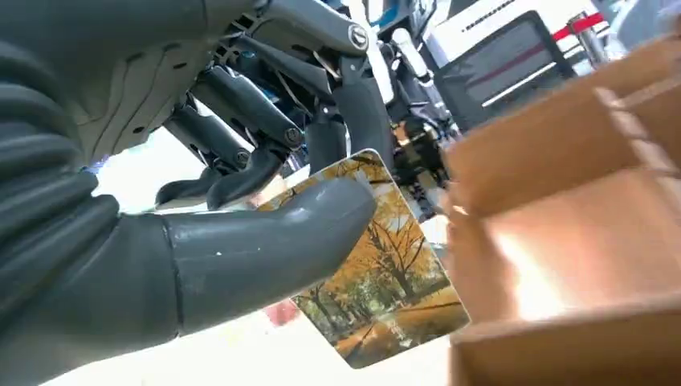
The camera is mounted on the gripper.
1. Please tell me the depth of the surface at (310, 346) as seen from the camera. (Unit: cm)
39.4
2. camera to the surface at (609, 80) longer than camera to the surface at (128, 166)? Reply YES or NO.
NO
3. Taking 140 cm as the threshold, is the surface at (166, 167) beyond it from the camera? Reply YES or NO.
NO
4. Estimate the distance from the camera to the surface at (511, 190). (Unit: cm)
26.1
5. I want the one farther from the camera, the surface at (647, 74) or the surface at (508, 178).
surface at (508, 178)
